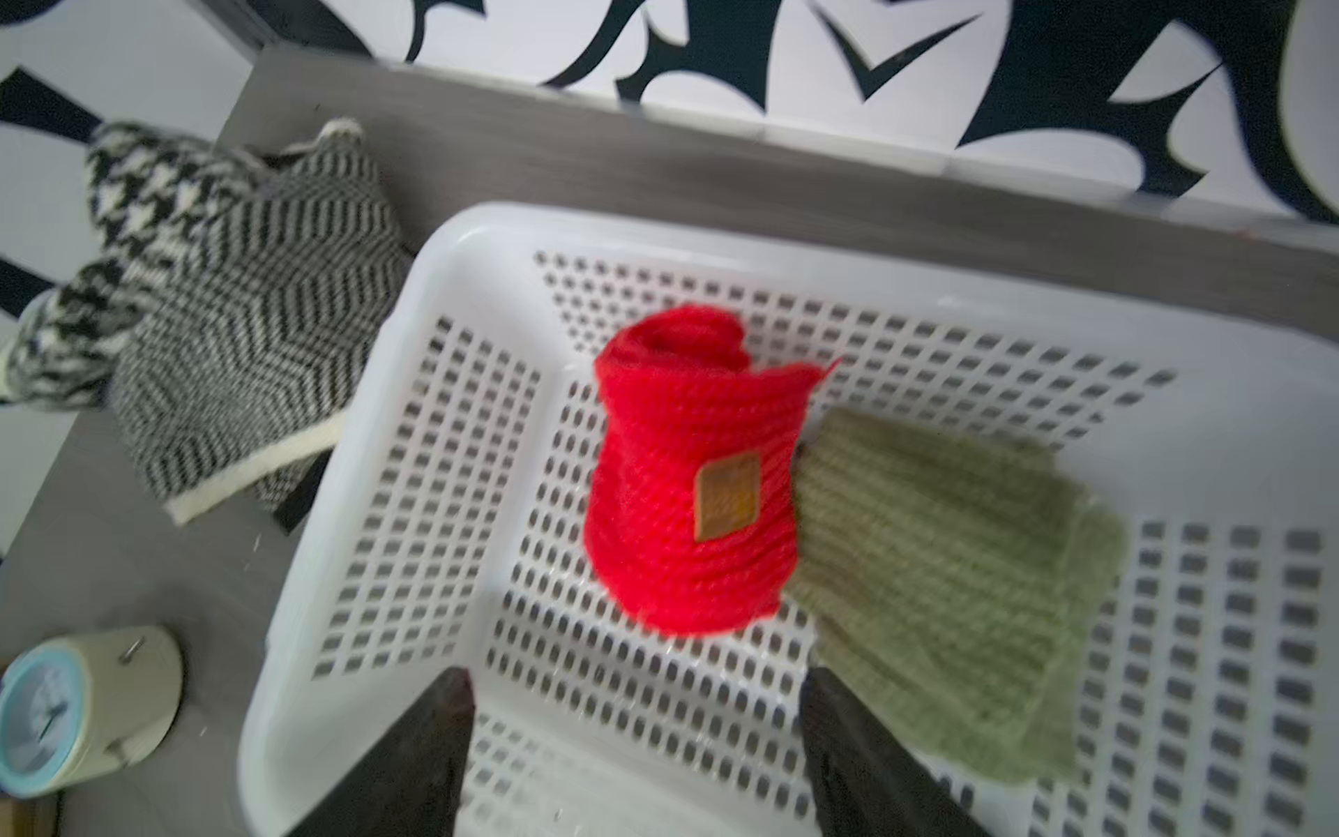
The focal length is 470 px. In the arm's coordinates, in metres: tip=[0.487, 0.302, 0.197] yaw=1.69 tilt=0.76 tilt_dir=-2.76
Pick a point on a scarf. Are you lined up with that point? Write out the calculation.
Scarf: pixel (687, 471)
Where the gripper would land, going straight down: (718, 623)
Gap right in the picture ≈ -0.008 m
Gap up in the picture ≈ 0.054 m
Picture right, in the arm's axes = (cos(yaw), sin(yaw)) = (cos(1.69), sin(1.69)) = (-0.119, 0.993)
Picture up, in the arm's axes = (-sin(yaw), cos(yaw)) = (-0.993, -0.119)
Move = gap right * picture right + gap up * picture up = -0.008 * (-0.119, 0.993) + 0.054 * (-0.993, -0.119) = (-0.053, -0.014) m
Goal = tip + move = (0.487, 0.302) + (-0.053, -0.014) = (0.434, 0.288) m
Length of the move = sqrt((-0.053)^2 + (-0.014)^2) = 0.055 m
Lined up (within 0.02 m)? 0.055 >= 0.02, so no
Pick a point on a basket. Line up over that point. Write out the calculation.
Basket: pixel (349, 579)
Where the gripper would land, going straight down: (718, 623)
Gap right in the picture ≈ -0.157 m
Gap up in the picture ≈ 0.014 m
Picture right, in the arm's axes = (cos(yaw), sin(yaw)) = (cos(1.69), sin(1.69)) = (-0.119, 0.993)
Picture up, in the arm's axes = (-sin(yaw), cos(yaw)) = (-0.993, -0.119)
Move = gap right * picture right + gap up * picture up = -0.157 * (-0.119, 0.993) + 0.014 * (-0.993, -0.119) = (0.005, -0.158) m
Goal = tip + move = (0.487, 0.302) + (0.005, -0.158) = (0.492, 0.144) m
Length of the move = sqrt(0.005^2 + (-0.158)^2) = 0.158 m
Lined up to begin with (within 0.02 m)? 0.158 >= 0.02, so no
